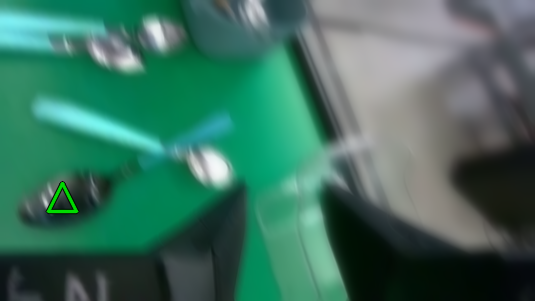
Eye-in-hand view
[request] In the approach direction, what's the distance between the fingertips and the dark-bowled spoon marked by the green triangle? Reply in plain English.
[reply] That'd be 8.9 centimetres.
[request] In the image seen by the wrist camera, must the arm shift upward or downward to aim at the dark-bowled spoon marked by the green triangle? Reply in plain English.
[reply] Camera frame says down.
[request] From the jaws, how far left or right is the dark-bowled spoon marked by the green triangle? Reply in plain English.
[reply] About 17.1 centimetres left.
